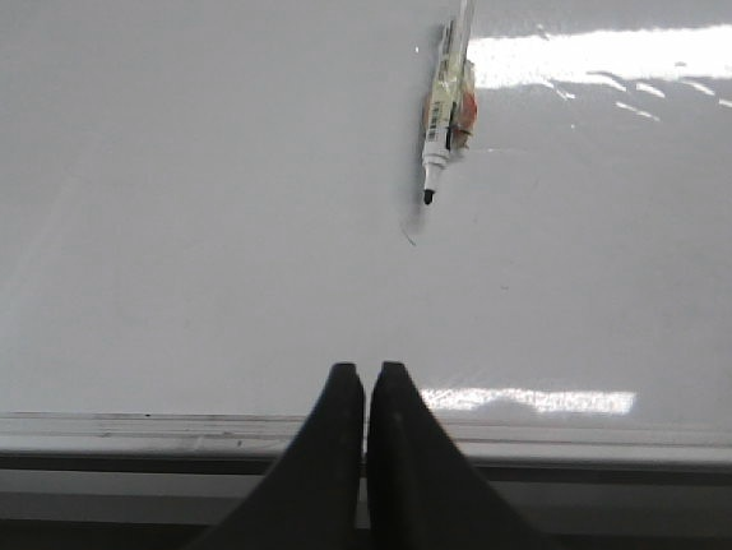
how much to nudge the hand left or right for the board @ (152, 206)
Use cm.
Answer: It's 11.6 cm left.
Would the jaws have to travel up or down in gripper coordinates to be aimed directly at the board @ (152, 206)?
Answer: The gripper should go down.
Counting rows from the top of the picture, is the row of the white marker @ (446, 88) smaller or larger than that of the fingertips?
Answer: The row number is smaller for the white marker @ (446, 88).
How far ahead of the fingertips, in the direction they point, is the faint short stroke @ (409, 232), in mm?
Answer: Approx. 226 mm.
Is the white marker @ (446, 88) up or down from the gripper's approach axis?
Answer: It's up in the gripper's frame.
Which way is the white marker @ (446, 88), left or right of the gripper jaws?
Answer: That's right.
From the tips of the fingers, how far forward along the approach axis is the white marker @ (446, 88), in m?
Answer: It's 0.253 m.
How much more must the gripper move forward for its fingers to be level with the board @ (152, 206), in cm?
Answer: I'd say 23.8 cm.
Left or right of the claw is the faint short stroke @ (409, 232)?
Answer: Easy: right.
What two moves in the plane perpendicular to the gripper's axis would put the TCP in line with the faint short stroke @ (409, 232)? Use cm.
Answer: It's 2.7 cm right and 5.1 cm down.
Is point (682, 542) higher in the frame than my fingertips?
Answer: No.
